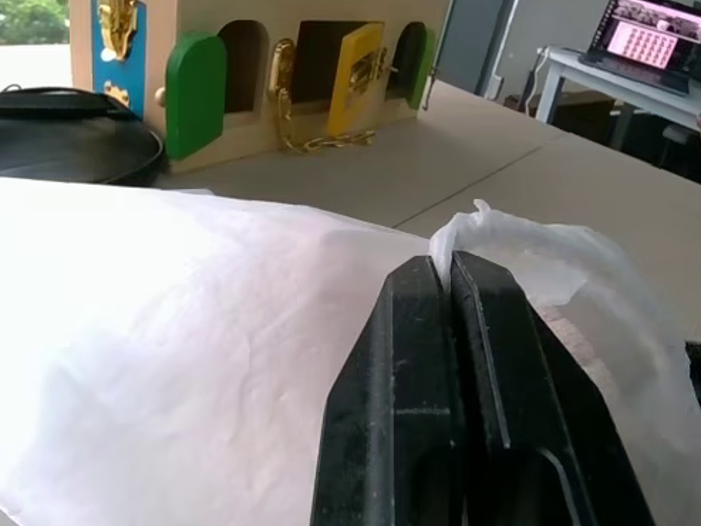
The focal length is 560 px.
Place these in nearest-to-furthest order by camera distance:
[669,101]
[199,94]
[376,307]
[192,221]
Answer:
[376,307] → [192,221] → [199,94] → [669,101]

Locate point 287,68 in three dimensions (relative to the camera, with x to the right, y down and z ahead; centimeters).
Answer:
(-4.5, -13.9, 39.6)

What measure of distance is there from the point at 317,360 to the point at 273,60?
1.059 ft

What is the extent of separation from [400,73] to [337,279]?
0.430 meters

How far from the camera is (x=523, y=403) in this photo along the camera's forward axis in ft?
0.197

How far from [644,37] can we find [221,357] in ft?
5.145

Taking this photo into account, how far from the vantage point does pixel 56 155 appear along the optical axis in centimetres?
31.0

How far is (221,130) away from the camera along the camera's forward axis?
0.371 metres

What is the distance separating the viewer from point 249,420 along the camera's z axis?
10.1cm

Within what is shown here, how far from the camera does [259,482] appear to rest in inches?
3.78

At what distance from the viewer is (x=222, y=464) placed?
0.325 feet

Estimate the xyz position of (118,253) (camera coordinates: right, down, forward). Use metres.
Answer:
(-0.055, -0.002, 0.136)

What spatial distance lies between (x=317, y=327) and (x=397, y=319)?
0.129 feet

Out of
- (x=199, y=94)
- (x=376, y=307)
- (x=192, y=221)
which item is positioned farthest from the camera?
(x=199, y=94)

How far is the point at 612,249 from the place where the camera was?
0.365 feet

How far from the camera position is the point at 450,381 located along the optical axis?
6.3 cm

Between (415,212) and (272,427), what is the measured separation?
1.001 ft

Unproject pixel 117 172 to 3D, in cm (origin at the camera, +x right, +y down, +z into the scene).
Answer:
(-13.2, -5.1, 32.1)

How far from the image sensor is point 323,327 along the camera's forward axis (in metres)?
0.108

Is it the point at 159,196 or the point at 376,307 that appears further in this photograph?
the point at 159,196

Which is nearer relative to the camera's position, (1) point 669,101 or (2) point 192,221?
(2) point 192,221

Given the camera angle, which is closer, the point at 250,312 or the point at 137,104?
the point at 250,312

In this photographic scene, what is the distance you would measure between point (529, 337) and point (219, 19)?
0.324m
